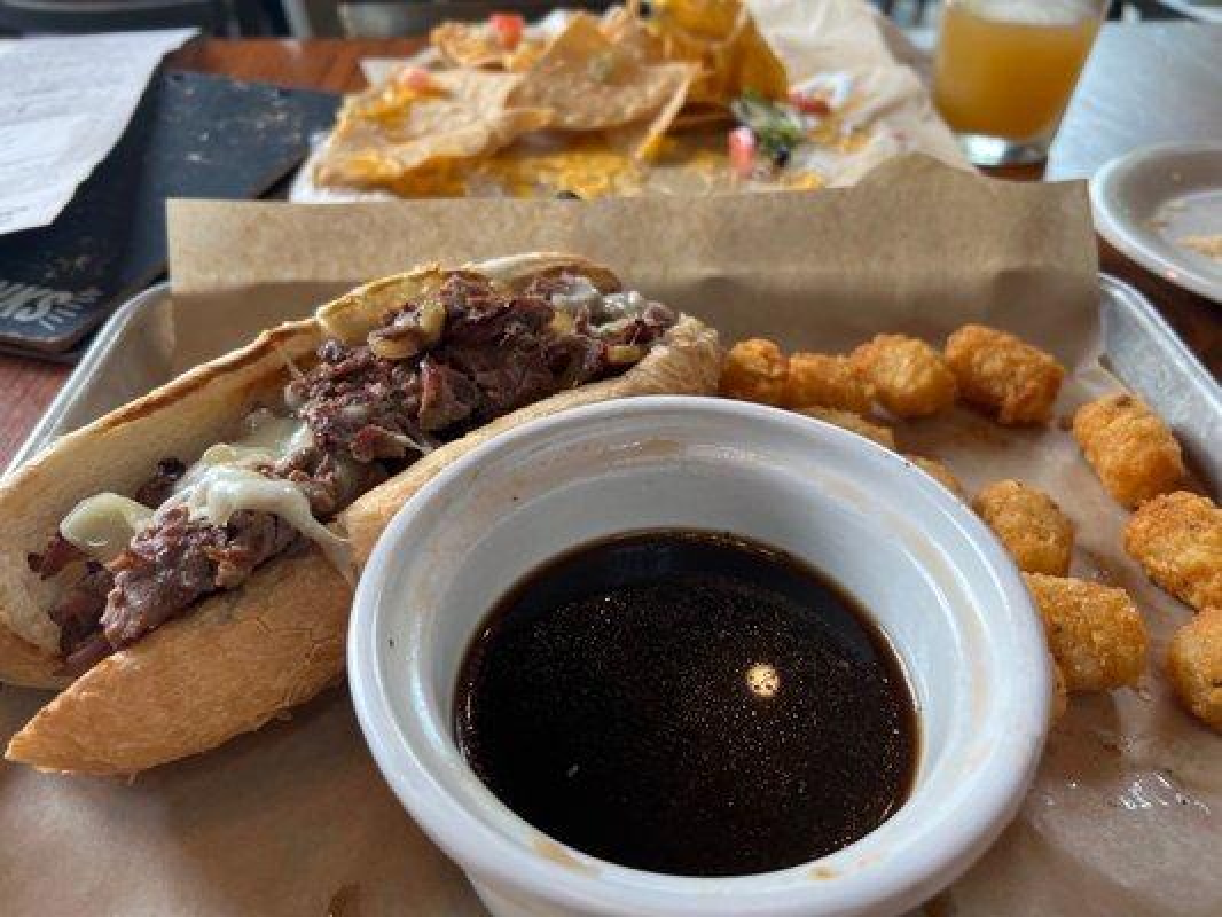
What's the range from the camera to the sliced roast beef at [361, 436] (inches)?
11.2in
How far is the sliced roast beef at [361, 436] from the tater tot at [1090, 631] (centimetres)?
14.2cm
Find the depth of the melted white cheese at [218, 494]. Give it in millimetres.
266mm
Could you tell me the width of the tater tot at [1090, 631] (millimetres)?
18mm
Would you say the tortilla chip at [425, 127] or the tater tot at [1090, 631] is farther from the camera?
the tortilla chip
